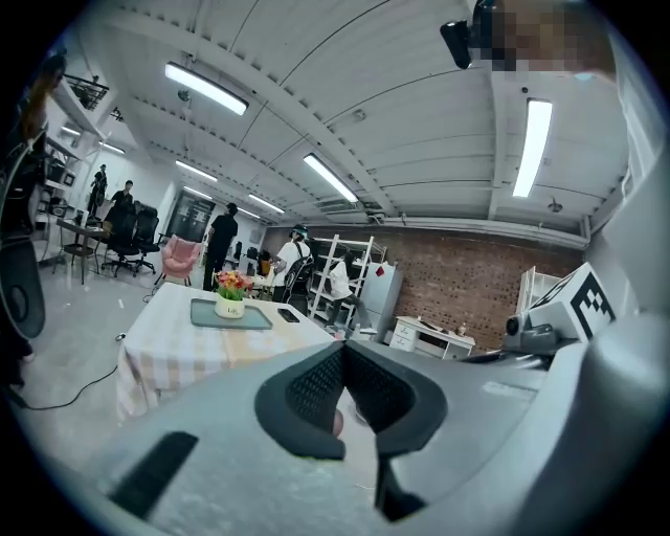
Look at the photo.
1. is the point at [219, 338] behind the point at [367, 220] depth-wise
Nope
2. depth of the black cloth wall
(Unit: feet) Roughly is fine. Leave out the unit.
Black cloth wall not visible
3. Which has the larger depth value, the point at [223, 208] or the point at [448, 222]?
point at [223, 208]
4. please estimate depth for the tray
(Unit: feet) Roughly is fine. Leave out the unit.
2
